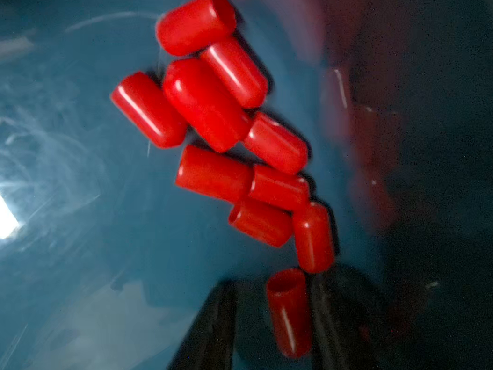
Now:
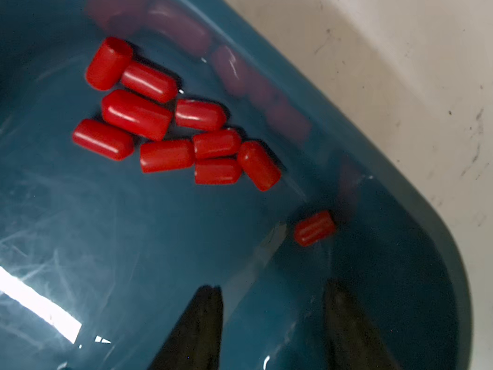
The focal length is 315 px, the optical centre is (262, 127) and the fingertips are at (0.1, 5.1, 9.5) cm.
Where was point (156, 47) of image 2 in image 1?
[262, 30]
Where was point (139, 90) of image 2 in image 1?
[222, 78]
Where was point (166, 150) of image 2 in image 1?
[216, 171]
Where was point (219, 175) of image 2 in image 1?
[263, 228]
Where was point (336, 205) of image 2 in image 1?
[381, 315]
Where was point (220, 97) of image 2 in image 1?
[308, 129]
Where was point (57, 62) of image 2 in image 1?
out of view
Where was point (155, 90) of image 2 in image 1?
[239, 88]
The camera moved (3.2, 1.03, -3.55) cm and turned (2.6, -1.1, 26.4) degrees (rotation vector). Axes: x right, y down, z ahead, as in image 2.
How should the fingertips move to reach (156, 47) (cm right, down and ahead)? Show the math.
In image 1: (262, 30)
Lens distortion: small
With the camera's turn undone = (262, 30) rotated by (-2.6, 1.1, -26.4) degrees = (228, 54)
Shift in x = 228 - 156 = 72 px
Pixels from centre = 228 - 262 = -34 px
Depth = (focal length · move right - pixels from centre · move ahead) / shift = (315 · 3.2 - (-34) · (-3.55)) / 72 = (1008 - 120.7) / 72 = 887.3 / 72 = 12.3 cm
Right of the camera ≈ -4.1 cm
Down from the camera ≈ -2.9 cm
Offset = (right, down, depth) - fingertips = (-4.1, -2.9, 12.3) - (0.1, 5.1, 9.5) = (-4.2, -8.0, 2.8) cm
Between the fingers? no
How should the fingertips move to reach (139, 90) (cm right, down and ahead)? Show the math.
In image 1: (222, 78)
Lens distortion: small
With the camera's turn undone = (222, 78) rotated by (-2.6, 1.1, -26.4) degrees = (214, 113)
Shift in x = 214 - 139 = 75 px
Pixels from centre = 214 - 262 = -48 px
Depth = (focal length · move right - pixels from centre · move ahead) / shift = (315 · 3.2 - (-48) · (-3.55)) / 75 = (1008 - 170.4) / 75 = 837.6 / 75 = 11.2 cm
Right of the camera = (x - centre x) · depth / focal length = (139 - 262) · 11.2 / 315 = -4.4 cm
Down from the camera = (y - centre y) · depth / focal length = (90 - 127) · 11.2 / 315 = -1.3 cm
Offset = (right, down, depth) - fingertips = (-4.4, -1.3, 11.2) - (0.1, 5.1, 9.5) = (-4.5, -6.4, 1.7) cm
Between the fingers? no
